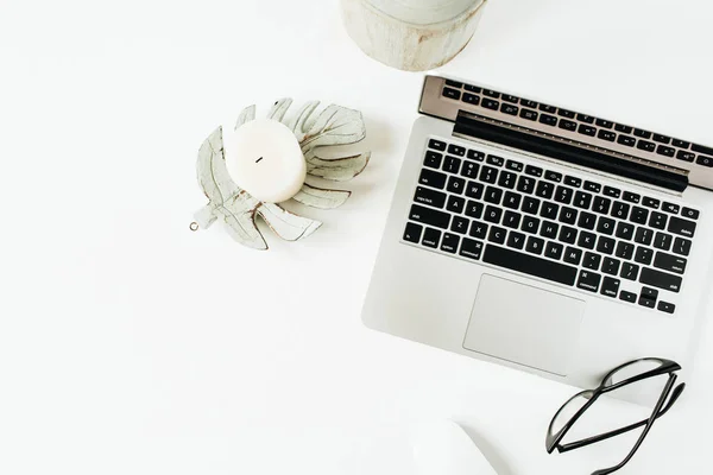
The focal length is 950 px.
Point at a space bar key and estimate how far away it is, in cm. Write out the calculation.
Pixel: (529, 265)
Edge pixels: (485, 252), (575, 277)
Apparent size = √((575 − 485)² + (277 − 252)²) = 93 px
True size ≈ 9.3 cm
Depth = focal length × true size ÷ apparent size = 950 × 9.3 ÷ 93 = 95.0 cm
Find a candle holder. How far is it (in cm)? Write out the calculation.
Pixel: (314, 163)
Edge pixels: (190, 227), (364, 125)
Apparent size = √((364 − 190)² + (227 − 125)²) = 202 px
True size ≈ 19.6 cm
Depth = focal length × true size ÷ apparent size = 950 × 19.6 ÷ 202 = 92.2 cm
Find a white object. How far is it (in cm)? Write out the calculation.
Pixel: (266, 160)
Edge pixels: (244, 124), (290, 197)
Apparent size = √((290 − 244)² + (197 − 124)²) = 86 px
True size ≈ 8.0 cm
Depth = focal length × true size ÷ apparent size = 950 × 8.0 ÷ 86 = 88.4 cm
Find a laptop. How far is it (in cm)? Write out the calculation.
Pixel: (543, 238)
Edge pixels: (391, 209), (712, 266)
Apparent size = √((712 − 391)² + (266 − 209)²) = 326 px
True size ≈ 32.2 cm
Depth = focal length × true size ÷ apparent size = 950 × 32.2 ÷ 326 = 93.8 cm
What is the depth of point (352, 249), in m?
0.95
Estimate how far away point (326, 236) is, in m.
0.95
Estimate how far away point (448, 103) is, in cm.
92.4
